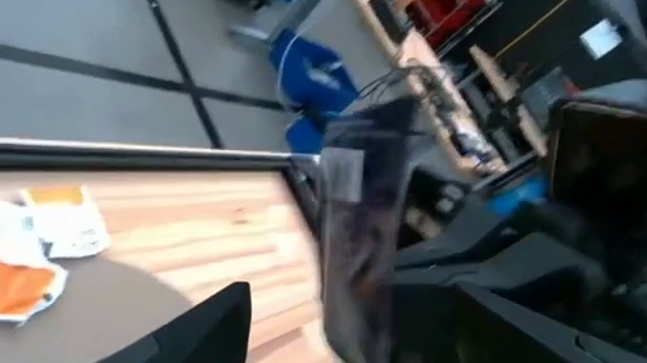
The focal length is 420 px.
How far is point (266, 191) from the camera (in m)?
0.656
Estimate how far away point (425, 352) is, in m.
0.145
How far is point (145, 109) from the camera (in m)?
1.758
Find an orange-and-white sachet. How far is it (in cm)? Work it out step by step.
Position in the image: (71, 226)
Edges: (36, 232), (96, 205)
Size in the image = √((96 - 36)² + (232 - 205)²) = 66 px
Real size ≈ 6.5 cm
Distance from the camera = focal length × real size / size in the image = 420 × 6.5 / 66 = 41.4 cm
